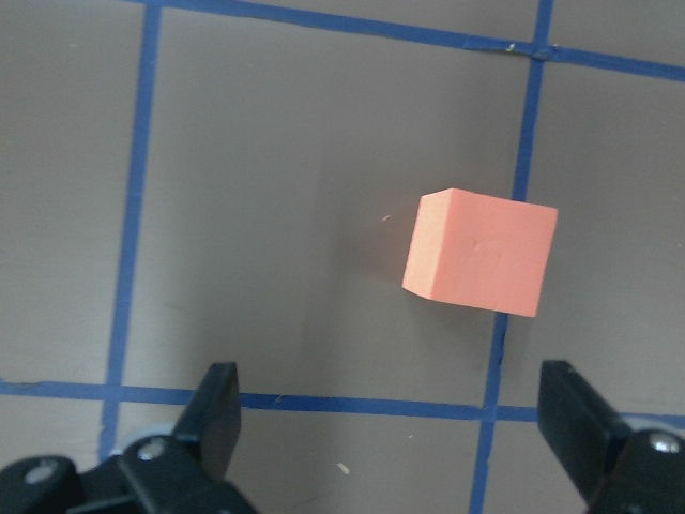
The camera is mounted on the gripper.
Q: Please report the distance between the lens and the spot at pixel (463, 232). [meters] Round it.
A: 0.26
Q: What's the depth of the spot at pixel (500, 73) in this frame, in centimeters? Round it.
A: 32
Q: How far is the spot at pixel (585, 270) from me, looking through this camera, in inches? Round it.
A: 13
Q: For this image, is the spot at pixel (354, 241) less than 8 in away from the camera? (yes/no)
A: no
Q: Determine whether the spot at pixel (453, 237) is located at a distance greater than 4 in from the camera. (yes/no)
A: yes
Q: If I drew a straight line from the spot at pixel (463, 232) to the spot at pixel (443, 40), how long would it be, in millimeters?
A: 136
